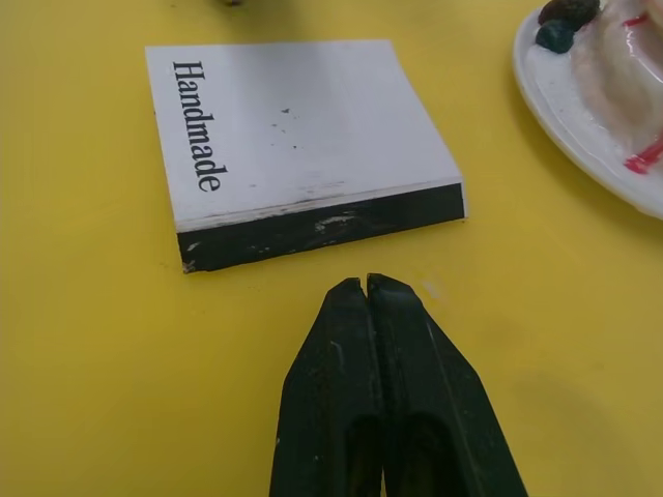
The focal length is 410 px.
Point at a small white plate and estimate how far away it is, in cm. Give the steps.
Position in the image: (544, 72)
Edge pixels: (516, 36), (653, 216)
Span in the image = √((653 − 516)² + (216 − 36)²) = 226 px
Real span ≈ 8.2 cm
Distance from the camera = focal length × real span / span in the image = 410 × 8.2 / 226 = 14.9 cm
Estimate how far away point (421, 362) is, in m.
0.066
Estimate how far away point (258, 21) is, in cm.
14.3
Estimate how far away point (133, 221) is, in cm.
10.0
